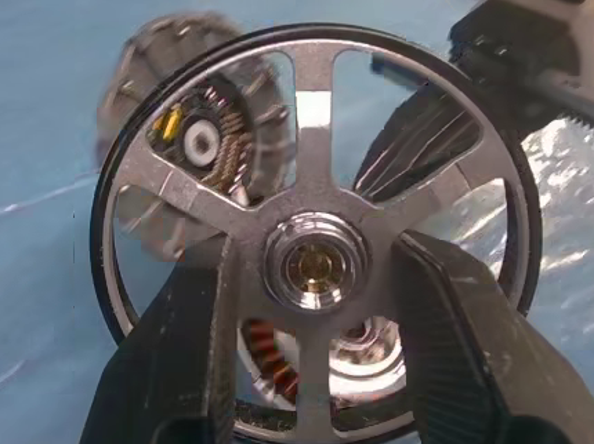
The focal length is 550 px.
depth of point (381, 280) (centimetres):
10
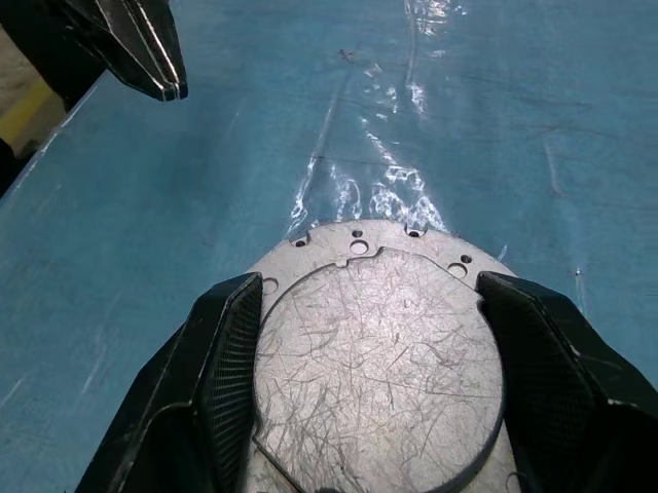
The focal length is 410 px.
depth of point (426, 239) (centimetres):
11
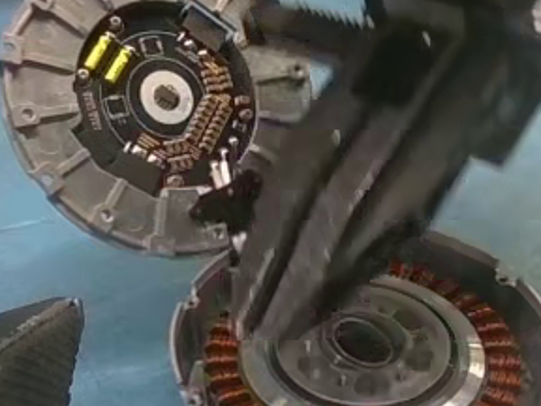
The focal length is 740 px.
depth of point (98, 96) (centimetres):
20
